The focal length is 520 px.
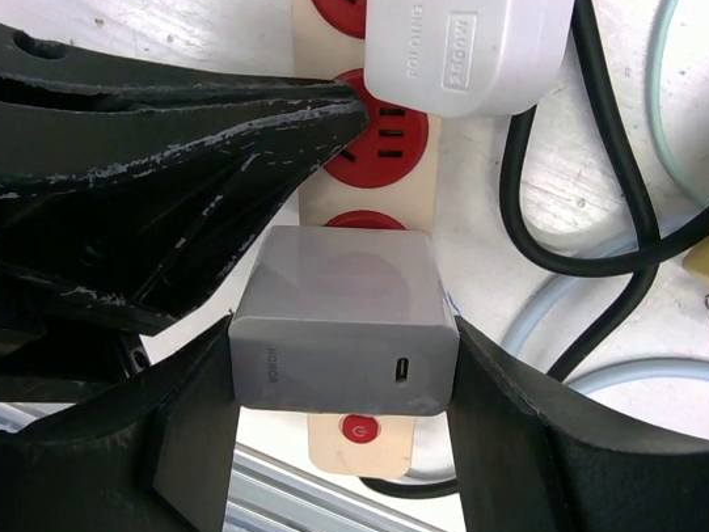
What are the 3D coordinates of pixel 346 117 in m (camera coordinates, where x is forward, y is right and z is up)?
(0.139, -0.002, 0.040)

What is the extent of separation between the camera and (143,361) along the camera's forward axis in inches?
5.62

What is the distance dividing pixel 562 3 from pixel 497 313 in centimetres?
13.9

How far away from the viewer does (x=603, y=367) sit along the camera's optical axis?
0.220 m

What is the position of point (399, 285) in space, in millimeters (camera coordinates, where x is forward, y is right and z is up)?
(136, 12, -5)

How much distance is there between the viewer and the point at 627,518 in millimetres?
55

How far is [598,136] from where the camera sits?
0.175m

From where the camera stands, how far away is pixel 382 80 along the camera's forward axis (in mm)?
130

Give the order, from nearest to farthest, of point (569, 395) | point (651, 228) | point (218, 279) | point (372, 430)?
point (569, 395)
point (218, 279)
point (651, 228)
point (372, 430)

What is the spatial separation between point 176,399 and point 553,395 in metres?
0.065

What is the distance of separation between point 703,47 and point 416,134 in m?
0.093

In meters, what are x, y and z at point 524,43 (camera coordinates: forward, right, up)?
(0.098, 0.033, 0.043)

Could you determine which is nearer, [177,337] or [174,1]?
[174,1]

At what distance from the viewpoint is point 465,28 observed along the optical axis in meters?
0.104

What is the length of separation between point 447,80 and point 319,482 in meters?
0.243

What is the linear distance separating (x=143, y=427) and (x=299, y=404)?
5.7cm

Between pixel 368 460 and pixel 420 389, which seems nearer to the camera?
pixel 420 389

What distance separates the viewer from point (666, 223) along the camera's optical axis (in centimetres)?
18.3

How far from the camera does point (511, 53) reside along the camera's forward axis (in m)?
0.098

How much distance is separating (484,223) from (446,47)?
0.321 feet

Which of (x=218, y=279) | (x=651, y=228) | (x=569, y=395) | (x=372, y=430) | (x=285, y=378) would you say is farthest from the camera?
(x=372, y=430)

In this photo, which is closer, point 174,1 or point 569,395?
point 569,395

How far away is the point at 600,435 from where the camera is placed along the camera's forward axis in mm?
65
